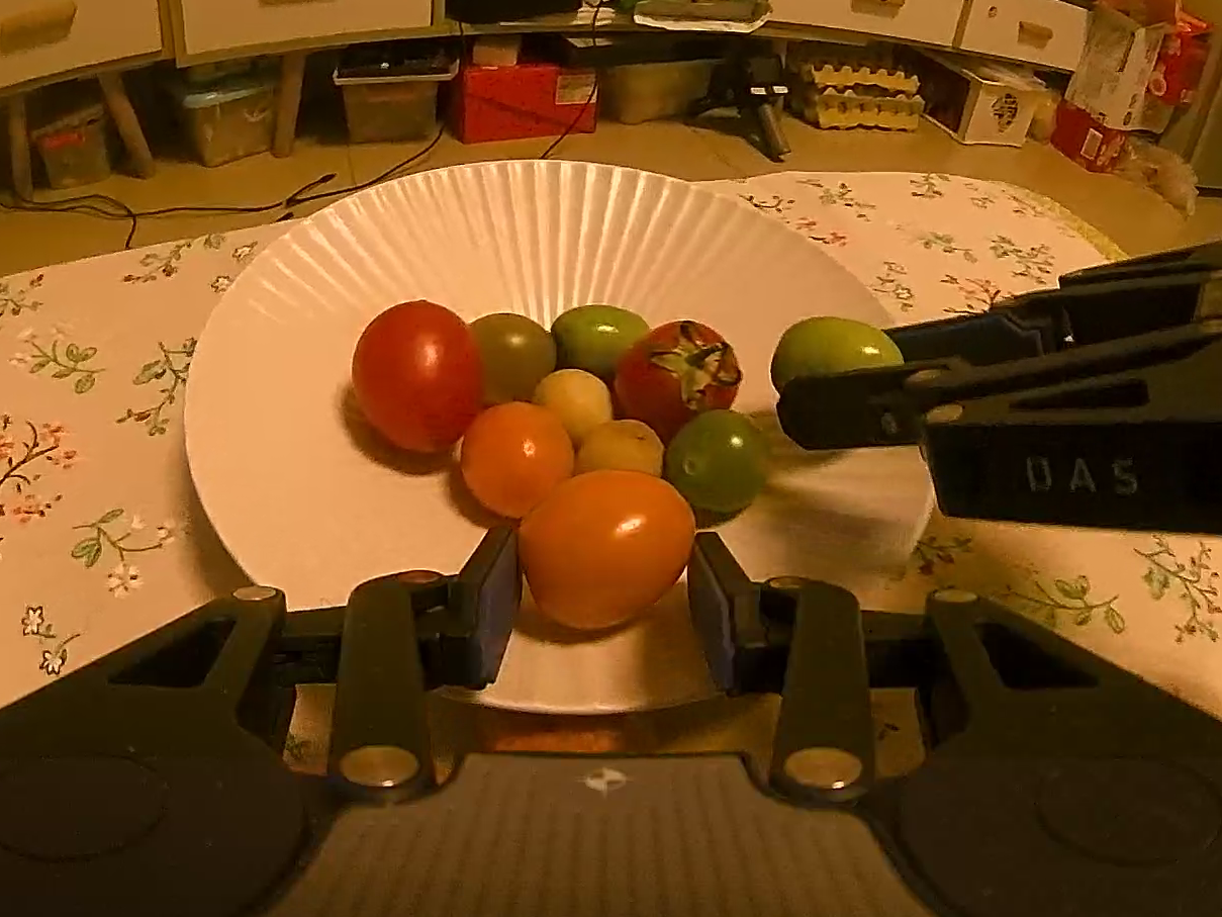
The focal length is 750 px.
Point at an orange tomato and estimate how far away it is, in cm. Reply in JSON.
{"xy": [608, 548], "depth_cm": 12.0}
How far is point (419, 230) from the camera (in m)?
0.22
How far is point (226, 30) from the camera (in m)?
0.74
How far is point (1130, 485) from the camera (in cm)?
8.9
